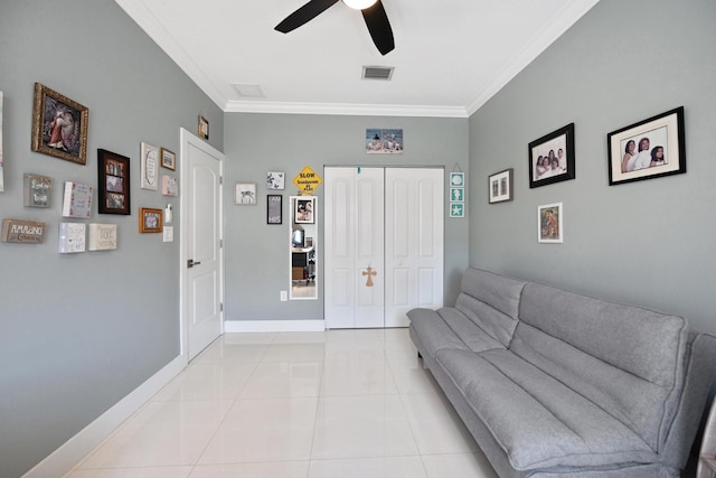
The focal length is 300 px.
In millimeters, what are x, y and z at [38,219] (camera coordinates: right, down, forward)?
(-1522, -91, 1442)

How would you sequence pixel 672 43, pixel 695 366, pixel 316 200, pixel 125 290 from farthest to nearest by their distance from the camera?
pixel 316 200 → pixel 125 290 → pixel 672 43 → pixel 695 366

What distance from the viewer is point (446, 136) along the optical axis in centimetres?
386

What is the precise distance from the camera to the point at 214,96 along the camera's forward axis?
10.9 ft

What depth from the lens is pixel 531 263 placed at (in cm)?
257

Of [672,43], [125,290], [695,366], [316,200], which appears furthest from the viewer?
[316,200]

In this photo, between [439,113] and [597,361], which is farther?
[439,113]

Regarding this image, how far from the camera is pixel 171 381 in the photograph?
98.7 inches

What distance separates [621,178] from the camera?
5.70 feet

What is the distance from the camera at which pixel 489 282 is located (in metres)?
2.55

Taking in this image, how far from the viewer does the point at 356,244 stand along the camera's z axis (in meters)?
3.81

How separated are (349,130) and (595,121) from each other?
8.29 ft

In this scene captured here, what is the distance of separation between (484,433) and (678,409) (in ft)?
2.41

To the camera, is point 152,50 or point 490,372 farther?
point 152,50

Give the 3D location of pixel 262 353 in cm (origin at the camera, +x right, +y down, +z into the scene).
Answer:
(-98, 117, 311)

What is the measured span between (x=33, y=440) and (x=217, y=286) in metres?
2.17

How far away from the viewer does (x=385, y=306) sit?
3.87 metres

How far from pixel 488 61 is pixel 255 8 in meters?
2.00

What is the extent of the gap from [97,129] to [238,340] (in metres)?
2.46

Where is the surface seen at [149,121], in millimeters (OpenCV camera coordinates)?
(-1567, -882, 2273)

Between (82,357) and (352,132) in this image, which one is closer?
(82,357)

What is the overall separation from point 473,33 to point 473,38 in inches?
2.8

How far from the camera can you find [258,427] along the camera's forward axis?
1919mm
